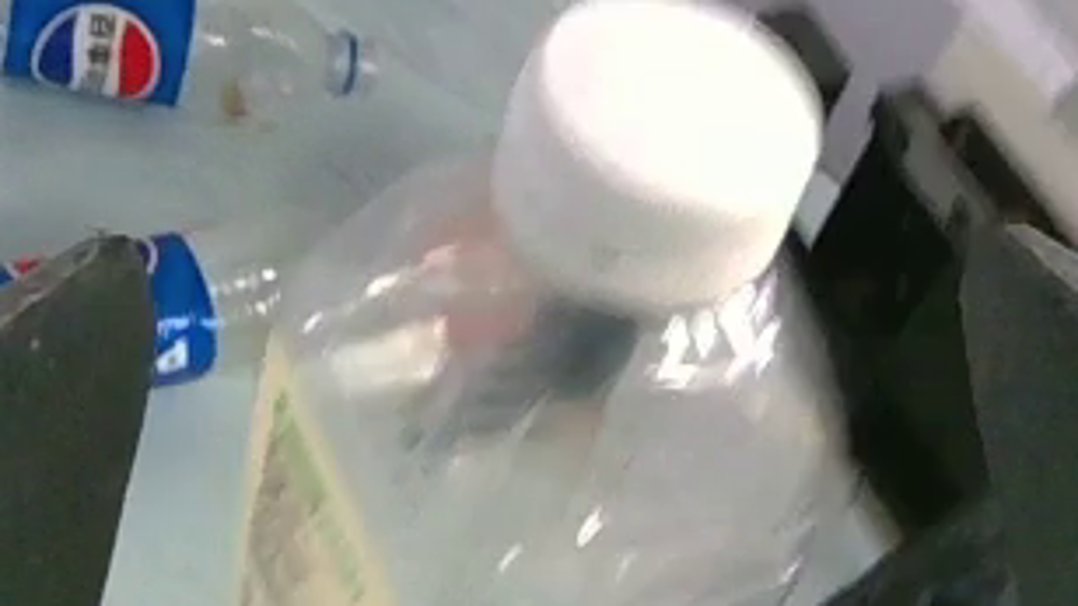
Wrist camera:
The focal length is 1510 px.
Is the bottle at pixel x=82, y=26's pixel x-coordinate greater than half the image width?
=> No.
To touch the white cap at pixel x=656, y=138, would the camera have to travel farther than the bottle at pixel x=82, y=26 is from it?
=> No.
For a time-of-flight sensor at the lens, would the white cap at pixel x=656, y=138 or the bottle at pixel x=82, y=26 return its echo earlier? Answer the white cap at pixel x=656, y=138 or the bottle at pixel x=82, y=26.
=> The white cap.
When the bottle at pixel x=82, y=26 is spotted before the white cap at pixel x=656, y=138 during a straight side-to-side glance across the photo, toward which side, right or left, is the glance moving?
=> Right.
